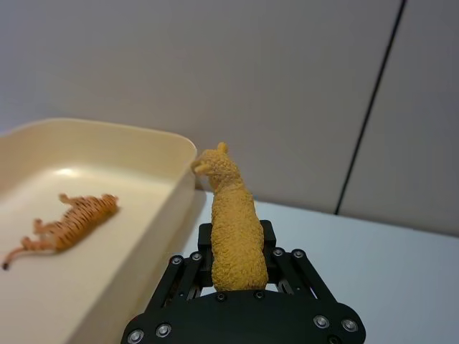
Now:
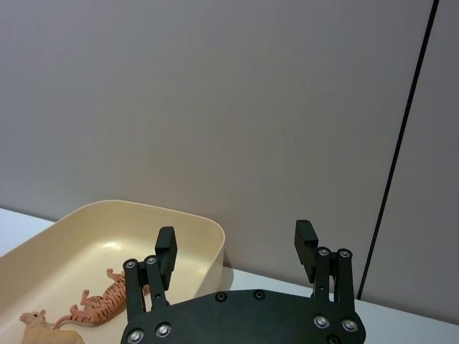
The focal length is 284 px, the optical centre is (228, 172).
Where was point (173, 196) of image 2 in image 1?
[135, 110]
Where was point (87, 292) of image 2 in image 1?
[38, 220]
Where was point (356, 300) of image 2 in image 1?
[334, 214]
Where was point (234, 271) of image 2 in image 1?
[206, 194]
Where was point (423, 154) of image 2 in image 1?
[420, 39]
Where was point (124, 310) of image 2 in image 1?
[85, 235]
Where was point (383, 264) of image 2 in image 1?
[364, 173]
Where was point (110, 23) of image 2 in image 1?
out of view
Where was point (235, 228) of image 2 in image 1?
[208, 144]
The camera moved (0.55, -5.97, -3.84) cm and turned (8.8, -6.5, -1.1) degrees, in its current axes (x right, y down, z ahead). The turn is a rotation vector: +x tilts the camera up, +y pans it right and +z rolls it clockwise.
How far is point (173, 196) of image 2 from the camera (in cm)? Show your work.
Match in image 1: (135, 110)
Lens distortion: small
With the camera's turn undone = (135, 110) rotated by (-8.8, 6.5, 1.1) degrees = (172, 154)
Shift in y = 154 - 196 = -42 px
Pixels from centre = 154 - 172 = -18 px
Depth = (focal length × move down - pixels from centre × move ahead) / shift = (284 × (-5.97) - (-18) × (-3.84)) / (-42) = (-1695.48 - 69.12) / (-42) = -1764.6 / (-42) = 42.0 cm
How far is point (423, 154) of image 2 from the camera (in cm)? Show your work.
Match in image 1: (420, 39)
Lens distortion: small
With the camera's turn undone = (420, 39) rotated by (-8.8, 6.5, 1.1) degrees = (460, 84)
Shift in y = 84 - 154 = -70 px
Pixels from centre = 84 - 172 = -88 px
Depth = (focal length × move down - pixels from centre × move ahead) / shift = (284 × (-5.97) - (-88) × (-3.84)) / (-70) = (-1695.48 - 337.92) / (-70) = -2033.4 / (-70) = 29.0 cm
